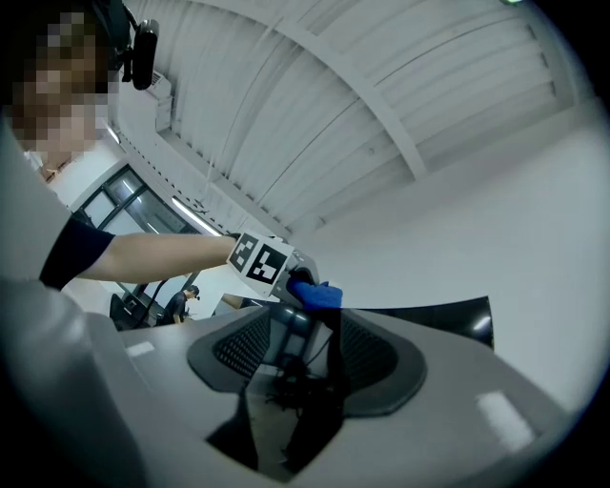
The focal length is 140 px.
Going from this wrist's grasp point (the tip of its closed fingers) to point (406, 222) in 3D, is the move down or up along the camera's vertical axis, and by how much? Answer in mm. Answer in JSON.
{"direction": "up", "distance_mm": 157}

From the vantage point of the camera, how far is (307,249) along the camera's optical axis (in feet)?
4.925

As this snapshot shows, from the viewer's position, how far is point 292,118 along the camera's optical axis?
3.155 ft

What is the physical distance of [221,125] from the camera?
113.9cm

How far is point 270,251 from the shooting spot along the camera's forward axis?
0.195 m

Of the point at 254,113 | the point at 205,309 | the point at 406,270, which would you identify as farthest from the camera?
the point at 205,309

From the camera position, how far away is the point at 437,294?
0.422 metres

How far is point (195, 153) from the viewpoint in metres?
1.486

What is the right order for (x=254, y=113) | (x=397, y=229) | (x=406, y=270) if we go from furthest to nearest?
1. (x=254, y=113)
2. (x=397, y=229)
3. (x=406, y=270)

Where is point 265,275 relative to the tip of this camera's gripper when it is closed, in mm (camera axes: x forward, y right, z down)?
(84, -50, -4)

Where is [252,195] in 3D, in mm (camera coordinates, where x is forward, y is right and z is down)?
(1824, -734, -597)

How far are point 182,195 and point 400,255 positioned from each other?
12.356ft

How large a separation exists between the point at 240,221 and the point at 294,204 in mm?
1273

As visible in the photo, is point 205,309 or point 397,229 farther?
point 205,309

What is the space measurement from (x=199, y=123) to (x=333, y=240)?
78.49 inches

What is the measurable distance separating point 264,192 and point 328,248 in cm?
108.3

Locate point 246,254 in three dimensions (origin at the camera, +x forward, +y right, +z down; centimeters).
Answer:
(19.0, -8.3, 1.9)

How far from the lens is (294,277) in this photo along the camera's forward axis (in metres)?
0.301

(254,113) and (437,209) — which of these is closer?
(437,209)

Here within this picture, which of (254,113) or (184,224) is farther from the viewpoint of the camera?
(184,224)

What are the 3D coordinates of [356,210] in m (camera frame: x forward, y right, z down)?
(1.235, 0.446, -0.269)

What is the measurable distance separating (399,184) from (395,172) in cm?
13.0

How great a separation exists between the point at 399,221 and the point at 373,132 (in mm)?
688

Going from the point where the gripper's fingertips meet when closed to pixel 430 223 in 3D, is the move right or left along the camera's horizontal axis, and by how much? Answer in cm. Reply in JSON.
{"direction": "right", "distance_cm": 64.2}

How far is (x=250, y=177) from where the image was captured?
1.590m

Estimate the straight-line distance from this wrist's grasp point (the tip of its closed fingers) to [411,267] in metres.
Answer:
0.684

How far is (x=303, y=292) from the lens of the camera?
28.4 centimetres
